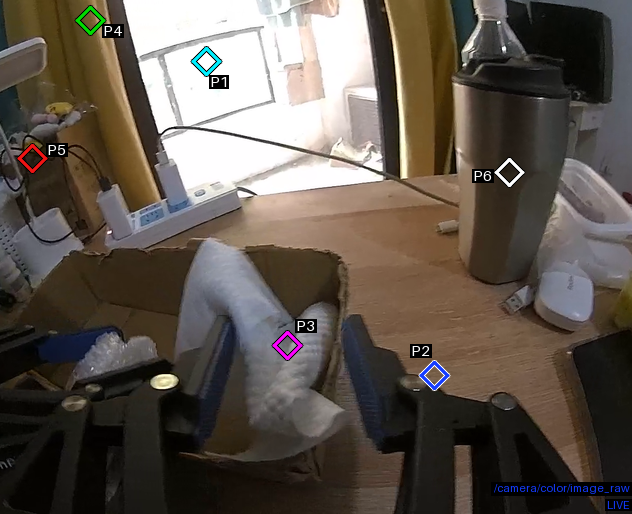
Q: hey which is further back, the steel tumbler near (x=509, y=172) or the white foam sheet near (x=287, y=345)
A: steel tumbler
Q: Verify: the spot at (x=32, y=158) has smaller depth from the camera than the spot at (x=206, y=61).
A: Yes.
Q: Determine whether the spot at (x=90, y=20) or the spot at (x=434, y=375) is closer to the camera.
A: spot at (x=434, y=375)
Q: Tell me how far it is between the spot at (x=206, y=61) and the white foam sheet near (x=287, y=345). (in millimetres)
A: 2002
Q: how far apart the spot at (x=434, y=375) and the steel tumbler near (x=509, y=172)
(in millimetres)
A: 138
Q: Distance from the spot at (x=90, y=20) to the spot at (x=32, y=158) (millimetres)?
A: 268
